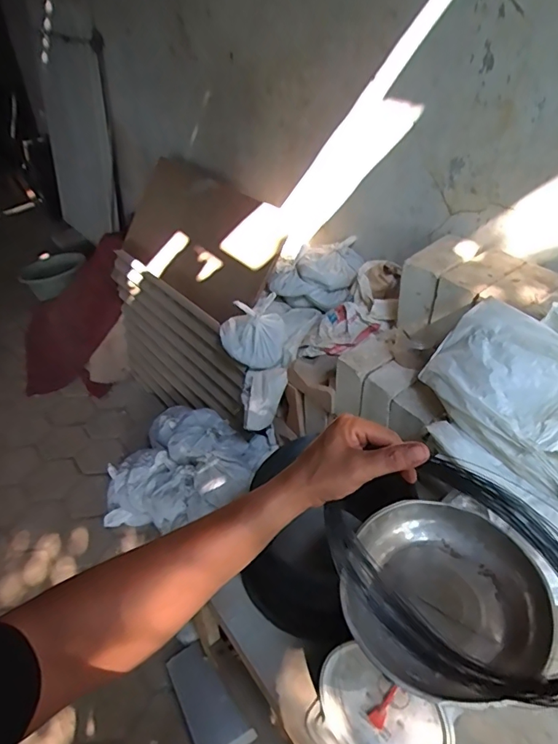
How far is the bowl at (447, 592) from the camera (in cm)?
58.6
